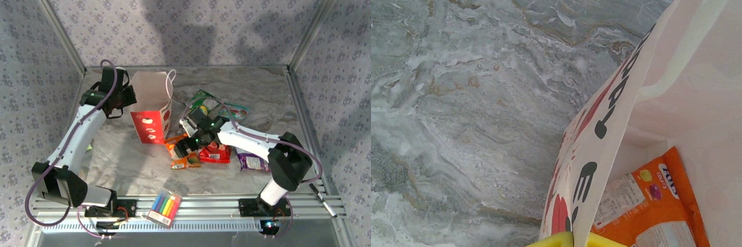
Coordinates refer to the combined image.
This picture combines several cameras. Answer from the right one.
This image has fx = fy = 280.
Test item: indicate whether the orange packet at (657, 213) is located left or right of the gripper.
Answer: right
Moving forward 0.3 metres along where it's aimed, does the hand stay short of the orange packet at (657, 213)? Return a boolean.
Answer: false
